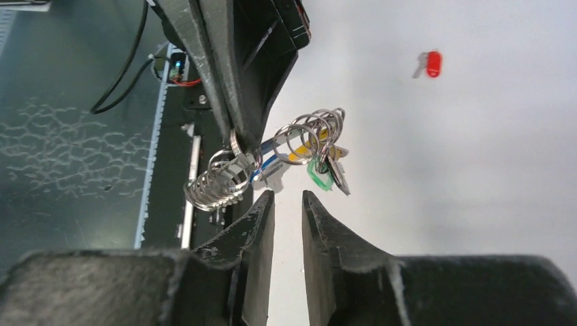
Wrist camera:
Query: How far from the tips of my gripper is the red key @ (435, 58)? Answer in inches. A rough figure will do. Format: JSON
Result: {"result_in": 17}
